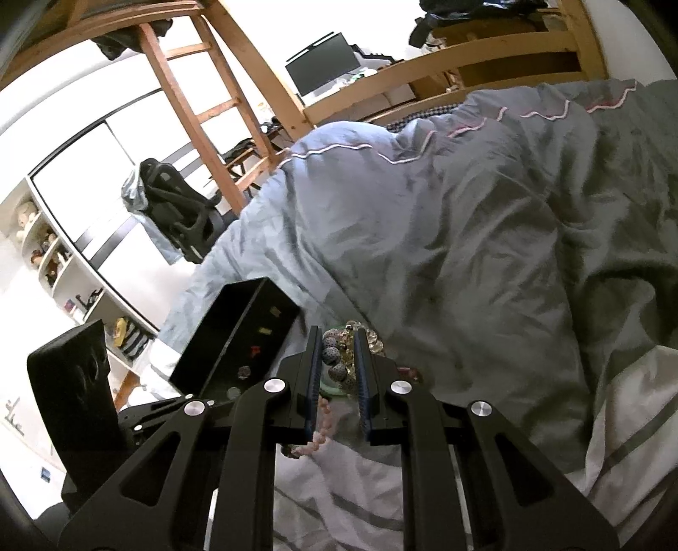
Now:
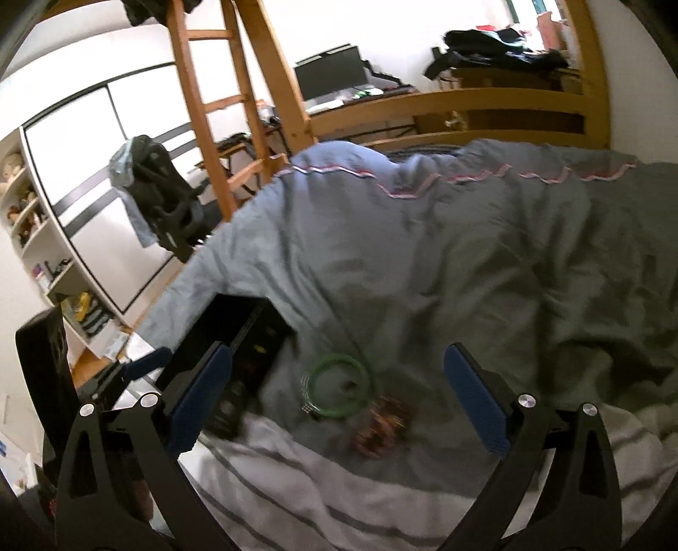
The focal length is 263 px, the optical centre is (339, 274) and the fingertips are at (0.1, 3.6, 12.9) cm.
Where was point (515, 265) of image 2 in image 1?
[524, 196]
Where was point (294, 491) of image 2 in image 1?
[301, 479]
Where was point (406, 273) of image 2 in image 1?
[407, 228]
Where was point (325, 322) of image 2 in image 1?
[329, 294]
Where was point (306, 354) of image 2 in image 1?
[313, 330]
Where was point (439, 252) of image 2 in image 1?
[440, 202]
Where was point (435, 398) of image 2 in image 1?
[449, 360]
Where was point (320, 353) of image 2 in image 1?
[327, 326]
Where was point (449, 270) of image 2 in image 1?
[452, 216]
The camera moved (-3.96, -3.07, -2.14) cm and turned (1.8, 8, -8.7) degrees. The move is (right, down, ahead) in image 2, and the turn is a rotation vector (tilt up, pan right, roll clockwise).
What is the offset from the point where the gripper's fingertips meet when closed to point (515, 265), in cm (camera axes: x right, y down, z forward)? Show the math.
In image 1: (524, 196)
Lens distortion: too large to triangulate
Depth ≈ 22.5 cm
Right of the camera ≈ 18.1 cm
Down from the camera ≈ -0.9 cm
Offset = (right, down, depth) − fingertips = (18.1, -0.9, 22.5) − (0.1, 3.6, 12.9) = (18.0, -4.5, 9.6) cm
Between the fingers? no
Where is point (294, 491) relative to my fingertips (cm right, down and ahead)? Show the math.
In image 1: (301, 479)
Lens distortion: too large to triangulate
Depth ≈ 17.0 cm
Right of the camera ≈ -3.9 cm
Down from the camera ≈ 19.1 cm
Offset = (right, down, depth) − fingertips = (-3.9, 19.1, 17.0) − (0.1, 3.6, 12.9) = (-4.0, 15.5, 4.1) cm
Between the fingers? no
